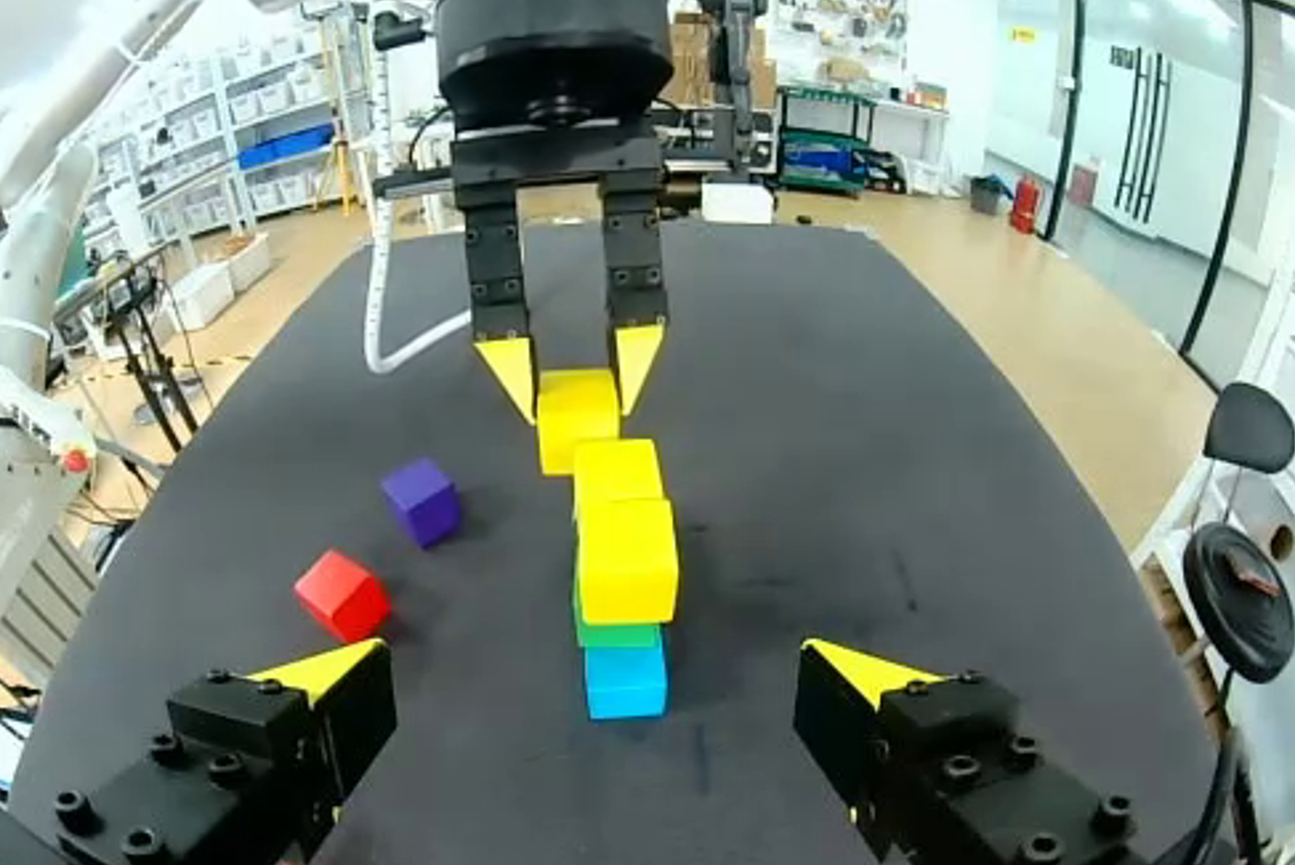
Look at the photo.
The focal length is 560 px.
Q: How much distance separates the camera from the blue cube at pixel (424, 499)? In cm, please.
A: 27.2 cm
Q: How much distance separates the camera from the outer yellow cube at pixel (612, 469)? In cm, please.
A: 19.9 cm
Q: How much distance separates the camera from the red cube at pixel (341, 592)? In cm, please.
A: 22.8 cm
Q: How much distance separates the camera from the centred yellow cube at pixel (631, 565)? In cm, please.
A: 16.7 cm
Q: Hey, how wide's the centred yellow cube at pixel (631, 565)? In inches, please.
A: 1.2 in
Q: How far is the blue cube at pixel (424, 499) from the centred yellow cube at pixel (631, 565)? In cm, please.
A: 14.6 cm
